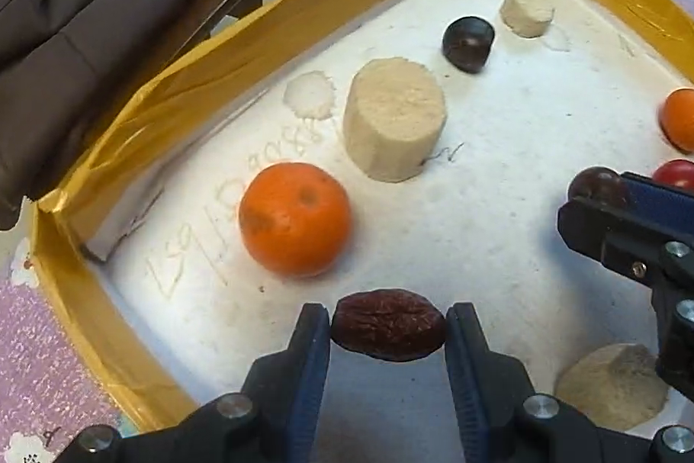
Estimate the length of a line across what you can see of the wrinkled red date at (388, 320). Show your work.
Real size ≈ 1.9 cm
Edges: (388, 288), (388, 361)
Apparent size = 361 − 288 = 73 px
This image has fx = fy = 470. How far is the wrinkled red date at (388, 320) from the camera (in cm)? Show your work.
Distance from the camera = focal length × real size / apparent size = 470 × 1.9 / 73 = 12.2 cm
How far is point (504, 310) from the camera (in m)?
0.16
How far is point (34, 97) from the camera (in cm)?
40.2
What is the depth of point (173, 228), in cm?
14.7
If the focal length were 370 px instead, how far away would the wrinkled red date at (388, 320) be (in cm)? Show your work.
Distance from the camera = focal length × real size / apparent size = 370 × 1.9 / 73 = 9.6 cm
